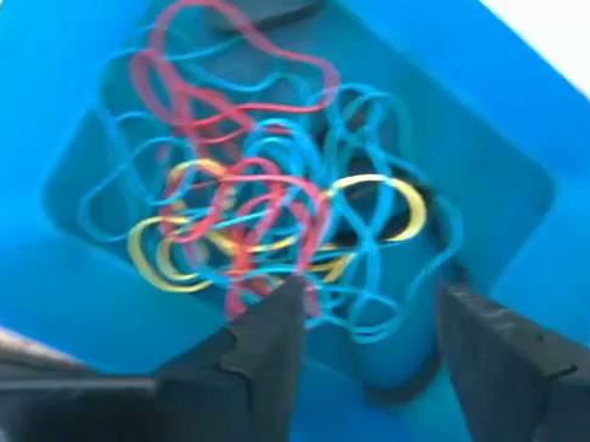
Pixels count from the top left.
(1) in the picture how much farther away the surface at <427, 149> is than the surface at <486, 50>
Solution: Subtracting the depth of the surface at <486, 50> from that of the surface at <427, 149> gives 51 millimetres.
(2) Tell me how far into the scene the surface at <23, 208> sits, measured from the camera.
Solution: The estimated depth of the surface at <23, 208> from the camera is 193 millimetres.
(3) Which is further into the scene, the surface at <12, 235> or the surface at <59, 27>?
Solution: Depth comparison of the surface at <12, 235> and the surface at <59, 27>: the farther is the surface at <12, 235>.
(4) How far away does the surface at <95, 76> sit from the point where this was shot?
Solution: From where the picture was taken, the surface at <95, 76> is about 184 millimetres away.
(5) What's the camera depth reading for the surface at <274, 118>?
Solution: The surface at <274, 118> is at a depth of 192 millimetres.
